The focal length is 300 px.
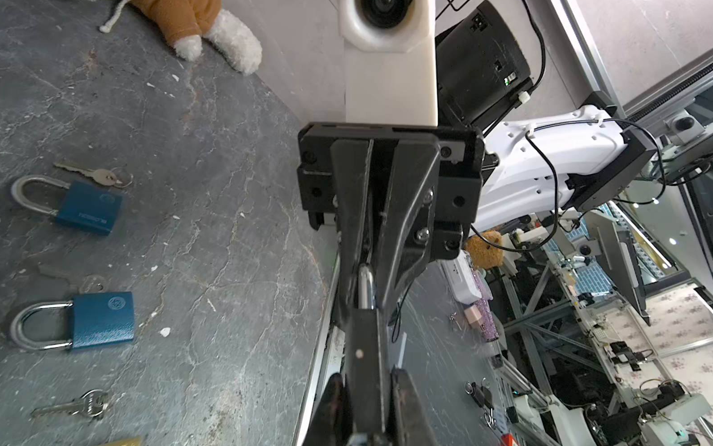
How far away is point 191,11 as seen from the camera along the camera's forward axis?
0.43m

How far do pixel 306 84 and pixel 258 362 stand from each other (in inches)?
20.55

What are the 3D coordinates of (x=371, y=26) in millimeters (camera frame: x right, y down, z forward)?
(6, -69, 113)

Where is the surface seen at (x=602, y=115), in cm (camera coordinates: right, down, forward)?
(27.8, -11.4, 32.5)

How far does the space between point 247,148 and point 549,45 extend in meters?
0.56

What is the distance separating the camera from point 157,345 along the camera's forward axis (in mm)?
256

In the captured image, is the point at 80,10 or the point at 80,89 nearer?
the point at 80,89

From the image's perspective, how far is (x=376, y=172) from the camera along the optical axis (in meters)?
0.14

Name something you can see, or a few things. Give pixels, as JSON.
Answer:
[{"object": "padlock", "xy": [367, 337]}]

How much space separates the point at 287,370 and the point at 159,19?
45.4 centimetres

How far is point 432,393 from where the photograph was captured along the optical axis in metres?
0.49

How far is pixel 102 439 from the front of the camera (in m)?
0.21

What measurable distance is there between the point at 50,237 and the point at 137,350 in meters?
0.10

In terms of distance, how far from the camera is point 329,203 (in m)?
0.17

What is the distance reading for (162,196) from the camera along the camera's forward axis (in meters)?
0.32

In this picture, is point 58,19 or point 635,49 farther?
point 635,49

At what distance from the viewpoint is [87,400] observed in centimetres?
21.2
